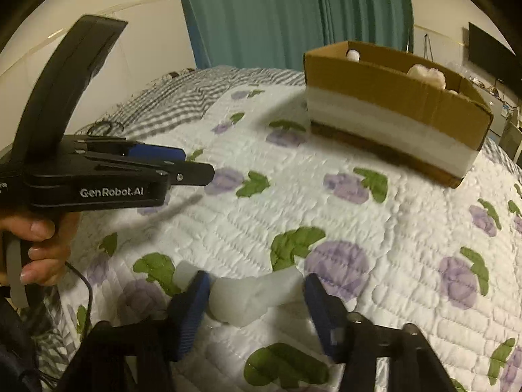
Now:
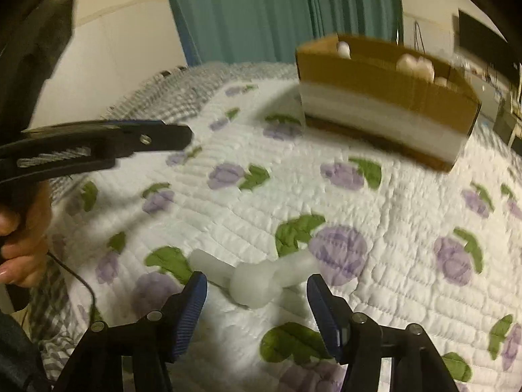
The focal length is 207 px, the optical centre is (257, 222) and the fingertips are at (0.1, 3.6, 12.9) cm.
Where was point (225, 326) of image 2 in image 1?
[208, 342]
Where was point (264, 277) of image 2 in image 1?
[254, 294]
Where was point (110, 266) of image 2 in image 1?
[101, 268]
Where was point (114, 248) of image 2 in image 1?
[106, 249]
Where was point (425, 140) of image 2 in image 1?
[434, 153]
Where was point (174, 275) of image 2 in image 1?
[161, 284]
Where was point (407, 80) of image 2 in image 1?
[418, 88]
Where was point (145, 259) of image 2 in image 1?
[134, 264]
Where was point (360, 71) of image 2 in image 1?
[369, 78]
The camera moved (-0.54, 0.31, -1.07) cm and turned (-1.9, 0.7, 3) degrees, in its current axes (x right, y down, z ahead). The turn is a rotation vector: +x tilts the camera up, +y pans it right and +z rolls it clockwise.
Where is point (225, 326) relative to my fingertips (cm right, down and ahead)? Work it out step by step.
In image 1: (208, 342)
Lens distortion: too large to triangulate
Depth ~ 11.4 cm
Right of the camera ~ -2.0 cm
Down from the camera ~ 6.3 cm
From the fingertips = (right, down, depth) - fingertips = (-2.0, 6.3, 11.4) - (0.1, 3.6, 12.9) = (-2.1, 2.7, -1.5) cm
Is that point where the fingertips would close? no
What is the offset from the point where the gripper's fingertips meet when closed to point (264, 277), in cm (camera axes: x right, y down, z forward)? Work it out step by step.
In image 1: (254, 294)
Lens distortion: too large to triangulate
Depth ~ 11.9 cm
Right of the camera = (x - centre x) * depth / focal length = (264 - 257) * 11.9 / 207 = 0.4 cm
Down from the camera = (y - centre y) * depth / focal length = (277 - 222) * 11.9 / 207 = 3.2 cm
From the fingertips = (right, down, depth) - fingertips = (0.4, 3.2, 11.9) - (0.1, 3.6, 12.9) = (0.3, -0.4, -1.0) cm
Is that point where the fingertips would close? yes
